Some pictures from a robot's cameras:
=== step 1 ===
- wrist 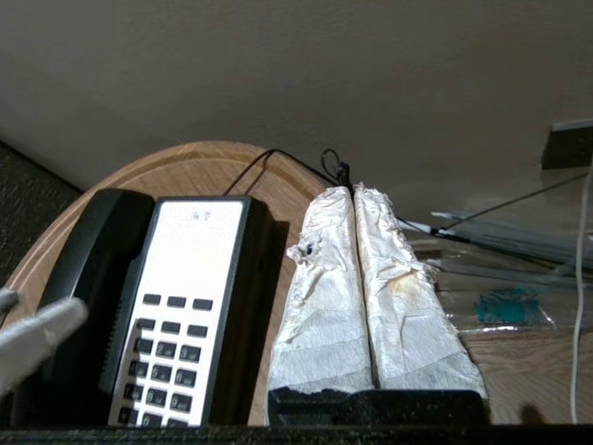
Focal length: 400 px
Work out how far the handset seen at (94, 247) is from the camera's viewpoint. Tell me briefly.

Roughly 28.7 cm from the viewpoint.

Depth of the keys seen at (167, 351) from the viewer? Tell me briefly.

The depth is 27.0 cm.

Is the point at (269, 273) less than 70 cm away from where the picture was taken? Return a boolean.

true

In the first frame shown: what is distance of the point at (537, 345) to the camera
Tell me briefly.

Somewhere near 70.8 cm.

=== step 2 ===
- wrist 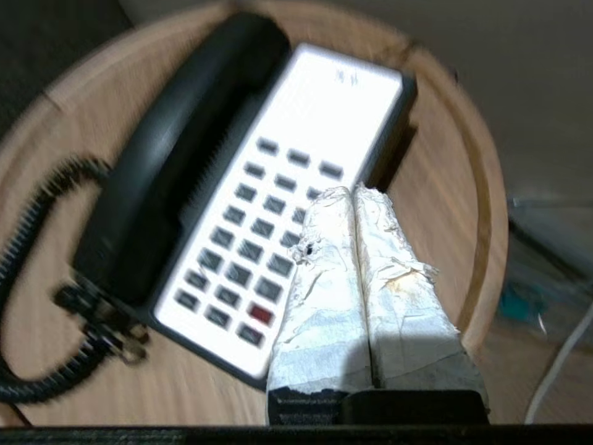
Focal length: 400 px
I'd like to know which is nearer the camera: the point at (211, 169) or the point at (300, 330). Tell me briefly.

Looks like the point at (300, 330).

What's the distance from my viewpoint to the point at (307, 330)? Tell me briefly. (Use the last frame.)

7.5 cm.

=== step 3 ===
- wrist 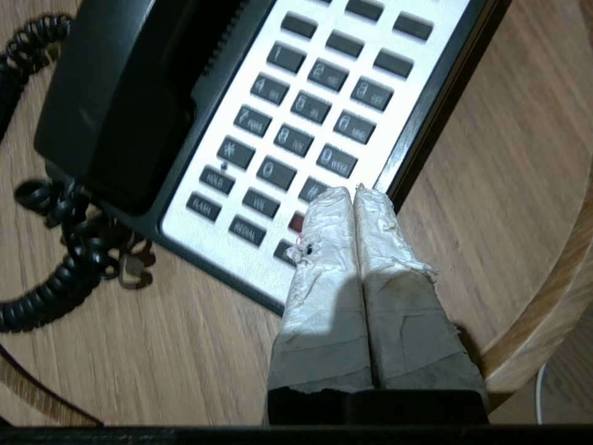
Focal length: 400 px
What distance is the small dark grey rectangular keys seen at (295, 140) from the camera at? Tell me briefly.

The small dark grey rectangular keys seen at (295, 140) sits about 16.2 cm away.

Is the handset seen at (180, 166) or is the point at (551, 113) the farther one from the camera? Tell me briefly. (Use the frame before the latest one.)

Farther: the point at (551, 113)

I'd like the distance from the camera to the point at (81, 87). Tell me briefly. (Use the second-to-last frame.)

The camera is 33.4 cm from the point at (81, 87).

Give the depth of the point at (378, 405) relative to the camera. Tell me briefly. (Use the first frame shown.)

6.1 cm, roughly.

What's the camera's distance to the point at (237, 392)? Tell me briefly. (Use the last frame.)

The camera is 17.8 cm from the point at (237, 392).

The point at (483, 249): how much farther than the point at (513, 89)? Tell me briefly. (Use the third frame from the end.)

Just about 18.6 cm.

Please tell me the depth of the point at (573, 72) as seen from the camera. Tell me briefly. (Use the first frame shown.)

That's 40.6 cm.

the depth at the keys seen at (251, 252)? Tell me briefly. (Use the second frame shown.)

Approximately 23.1 cm.

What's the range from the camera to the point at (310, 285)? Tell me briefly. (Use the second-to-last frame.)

I'd estimate 8.4 cm.

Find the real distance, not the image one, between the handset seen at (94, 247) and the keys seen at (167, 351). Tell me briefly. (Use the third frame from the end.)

Somewhere around 9.0 cm.

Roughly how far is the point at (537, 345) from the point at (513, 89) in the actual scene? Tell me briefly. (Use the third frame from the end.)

Around 51.0 cm, point to point.

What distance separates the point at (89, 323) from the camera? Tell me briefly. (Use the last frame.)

I'd estimate 20.1 cm.

